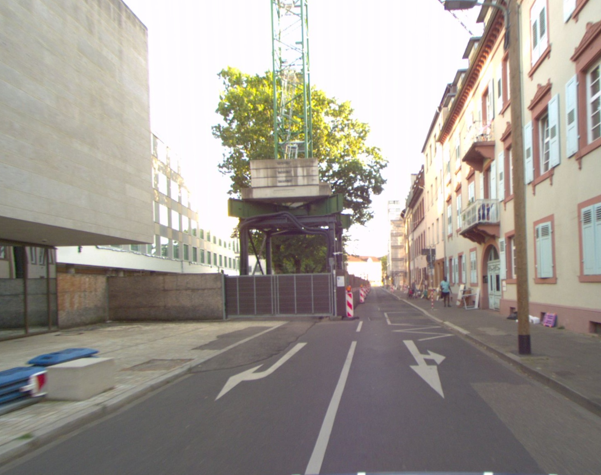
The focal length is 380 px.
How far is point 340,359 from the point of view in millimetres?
7818

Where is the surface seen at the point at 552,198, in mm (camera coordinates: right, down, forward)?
(7189, -1143, 9840)

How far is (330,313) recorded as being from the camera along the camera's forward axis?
16.0 meters

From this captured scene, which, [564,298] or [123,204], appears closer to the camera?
[564,298]

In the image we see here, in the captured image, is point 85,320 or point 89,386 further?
point 85,320

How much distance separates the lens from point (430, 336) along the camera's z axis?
1065 centimetres

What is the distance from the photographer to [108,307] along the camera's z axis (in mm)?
17519

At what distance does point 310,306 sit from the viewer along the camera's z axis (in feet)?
53.3

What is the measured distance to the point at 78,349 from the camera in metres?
10.9

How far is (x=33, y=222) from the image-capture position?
31.9 ft

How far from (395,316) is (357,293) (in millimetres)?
9562

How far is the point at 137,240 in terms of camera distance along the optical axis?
1338cm

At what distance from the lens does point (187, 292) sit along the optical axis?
672 inches

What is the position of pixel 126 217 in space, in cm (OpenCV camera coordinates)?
(-523, -53, 1294)

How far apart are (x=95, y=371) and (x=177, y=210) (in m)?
40.5

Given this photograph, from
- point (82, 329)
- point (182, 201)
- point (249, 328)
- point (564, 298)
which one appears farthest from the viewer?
point (182, 201)

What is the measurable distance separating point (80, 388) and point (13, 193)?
5708 mm

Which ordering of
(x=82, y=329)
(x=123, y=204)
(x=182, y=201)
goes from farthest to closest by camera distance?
(x=182, y=201)
(x=82, y=329)
(x=123, y=204)

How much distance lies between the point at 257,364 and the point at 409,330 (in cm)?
617

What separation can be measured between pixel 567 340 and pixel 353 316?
10.7m

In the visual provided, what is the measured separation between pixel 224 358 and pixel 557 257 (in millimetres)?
9148

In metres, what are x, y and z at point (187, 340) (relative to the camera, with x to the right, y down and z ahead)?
(-3.33, 3.18, 11.90)
